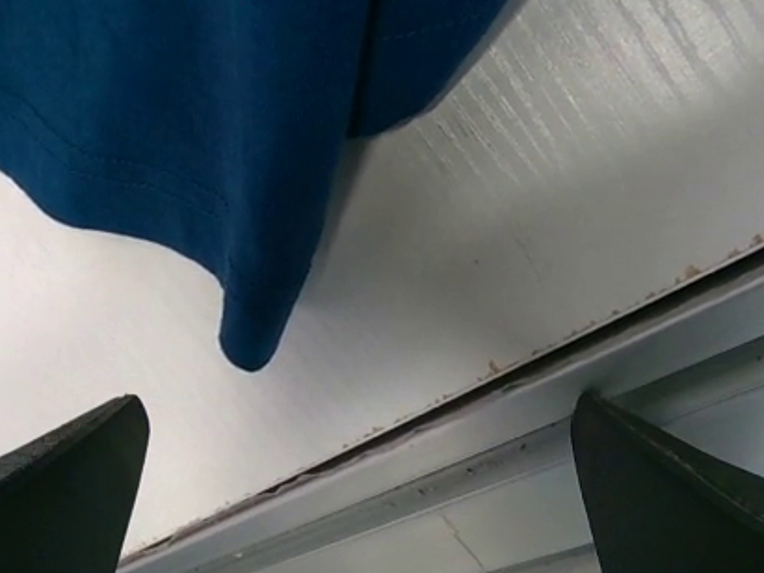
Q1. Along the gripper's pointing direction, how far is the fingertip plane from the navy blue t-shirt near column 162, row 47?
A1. 5.7 centimetres

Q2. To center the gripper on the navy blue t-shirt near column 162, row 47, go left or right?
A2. left

